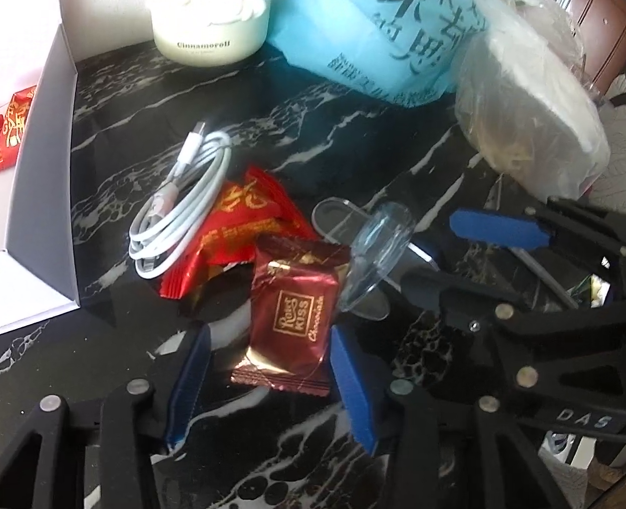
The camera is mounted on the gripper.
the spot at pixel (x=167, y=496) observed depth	9.0cm
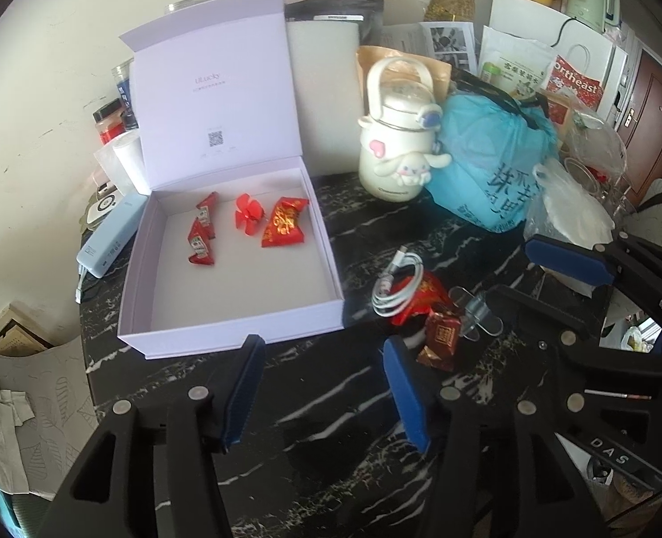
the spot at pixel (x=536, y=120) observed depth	25.0cm
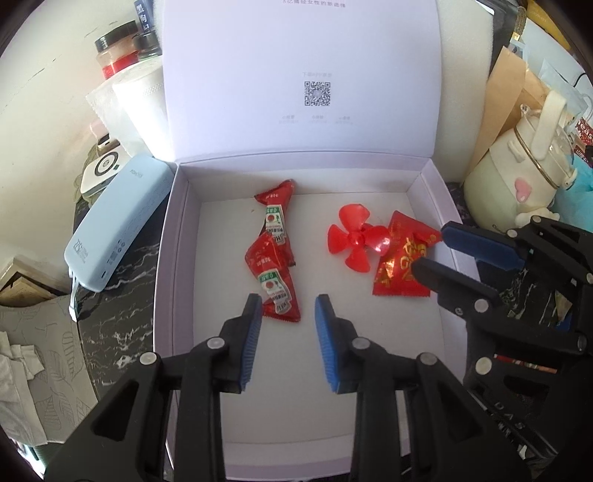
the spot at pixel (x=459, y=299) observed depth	8.0cm
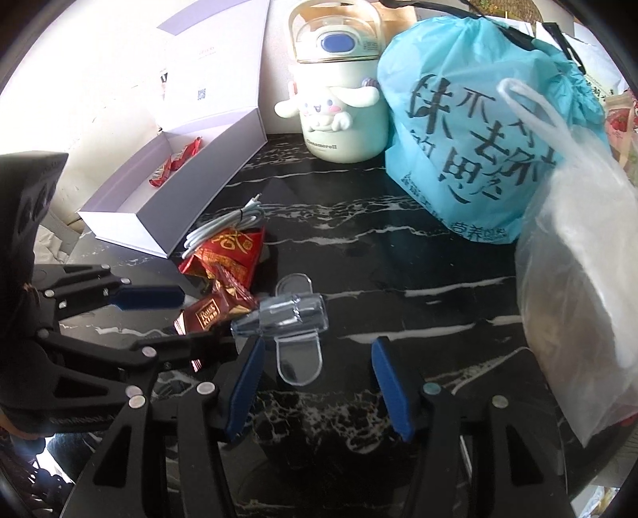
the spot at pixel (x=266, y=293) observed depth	17.0cm
